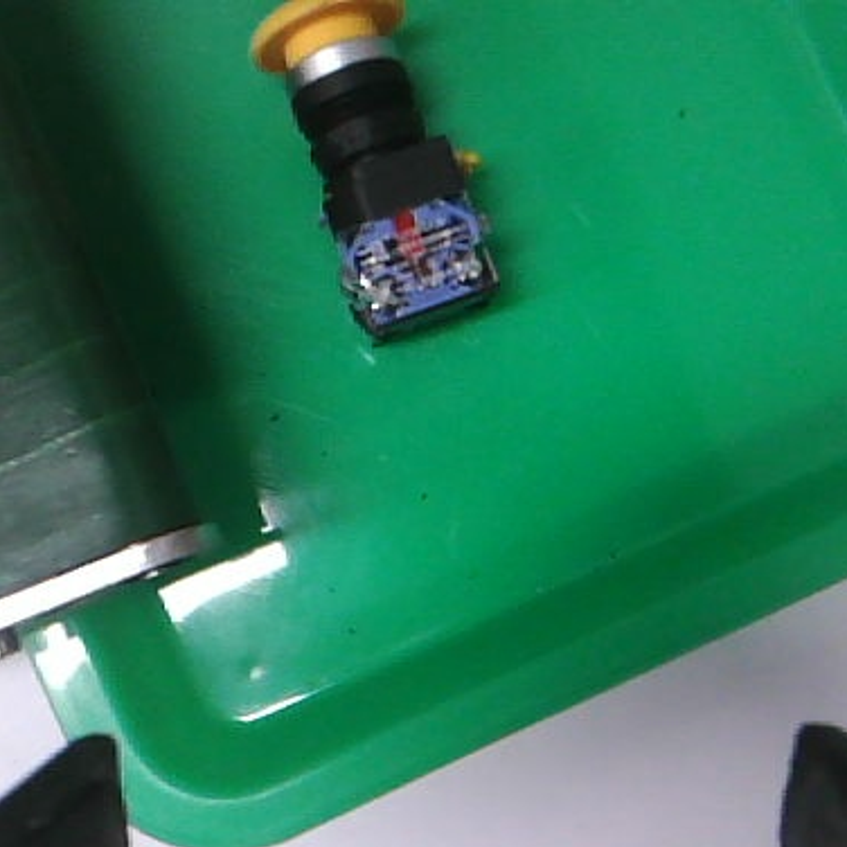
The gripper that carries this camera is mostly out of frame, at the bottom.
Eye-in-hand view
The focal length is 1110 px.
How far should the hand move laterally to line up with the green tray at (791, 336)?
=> right 8.3 cm
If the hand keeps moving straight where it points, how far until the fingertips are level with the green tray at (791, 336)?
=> about 19.1 cm
